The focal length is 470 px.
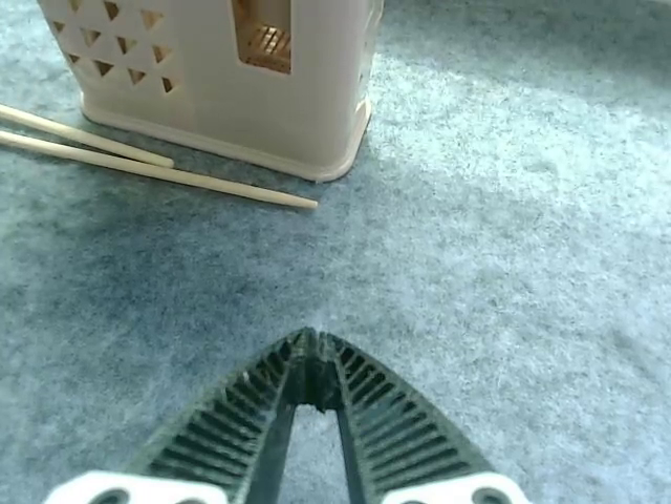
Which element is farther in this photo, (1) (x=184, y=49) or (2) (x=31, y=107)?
(2) (x=31, y=107)

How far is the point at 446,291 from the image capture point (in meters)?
0.207

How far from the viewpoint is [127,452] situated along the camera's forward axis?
0.159 m

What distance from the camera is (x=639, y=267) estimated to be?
22.7cm

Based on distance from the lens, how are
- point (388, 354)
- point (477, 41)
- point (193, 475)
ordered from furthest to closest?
point (477, 41), point (388, 354), point (193, 475)

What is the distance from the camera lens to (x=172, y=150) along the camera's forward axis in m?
0.235

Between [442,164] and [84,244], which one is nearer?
[84,244]

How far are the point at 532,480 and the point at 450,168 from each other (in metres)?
0.148

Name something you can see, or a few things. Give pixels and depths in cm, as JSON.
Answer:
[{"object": "basket", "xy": [210, 63], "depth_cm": 19.5}]

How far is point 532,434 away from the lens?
0.585 feet

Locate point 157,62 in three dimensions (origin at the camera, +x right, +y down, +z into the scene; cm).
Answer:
(-8.1, -8.1, 20.2)

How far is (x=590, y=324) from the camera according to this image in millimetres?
206

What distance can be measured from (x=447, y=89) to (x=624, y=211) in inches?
4.70

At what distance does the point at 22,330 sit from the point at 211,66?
12.6 centimetres

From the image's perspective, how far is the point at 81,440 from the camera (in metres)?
0.160

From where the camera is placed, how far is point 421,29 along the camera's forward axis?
0.314m

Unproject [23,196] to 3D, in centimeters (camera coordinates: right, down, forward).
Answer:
(-14.3, -2.4, 20.9)

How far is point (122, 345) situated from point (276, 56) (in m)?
0.128
